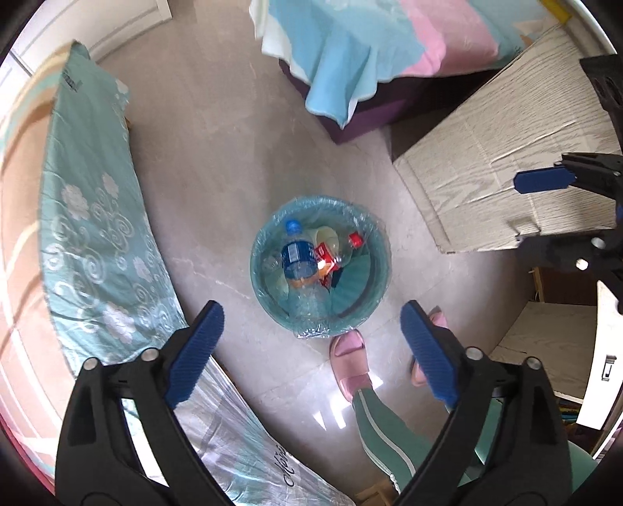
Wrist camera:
Which way the red-capped bottle at [355, 239] moves to reach the round teal bin at [258, 249], left or right in the image: left.
Relative to the blue-labelled plastic bottle at [298, 262], the round teal bin at [258, 249] is, in the camera's directions, 6 cm left, 2 cm up and 1 cm back.
